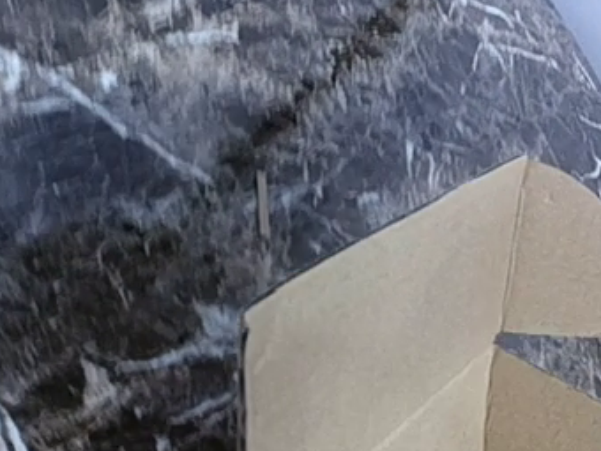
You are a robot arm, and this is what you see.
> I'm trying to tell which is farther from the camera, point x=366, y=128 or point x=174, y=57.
point x=366, y=128
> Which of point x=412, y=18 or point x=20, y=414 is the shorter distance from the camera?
point x=20, y=414
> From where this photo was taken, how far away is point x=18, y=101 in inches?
8.3
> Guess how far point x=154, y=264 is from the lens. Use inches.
8.6
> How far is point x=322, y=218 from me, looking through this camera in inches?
10.9
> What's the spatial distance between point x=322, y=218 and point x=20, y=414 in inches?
6.2
